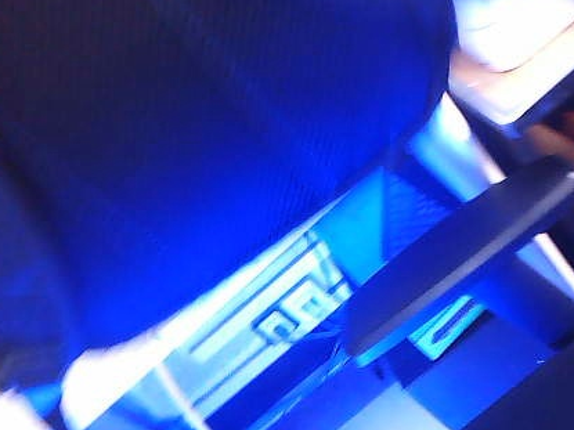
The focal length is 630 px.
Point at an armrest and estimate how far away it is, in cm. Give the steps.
Position in the image: (498, 221)
Opposite edges: (345, 342), (570, 165)
Size in the image = sqrt((570 - 345)**2 + (342 - 165)**2) = 286 px
Actual size ~ 25.4 cm
Distance = focal length * actual size / size in the image = 630 * 25.4 / 286 = 56.0 cm
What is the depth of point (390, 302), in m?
0.557
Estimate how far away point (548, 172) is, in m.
0.563
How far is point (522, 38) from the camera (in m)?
0.560
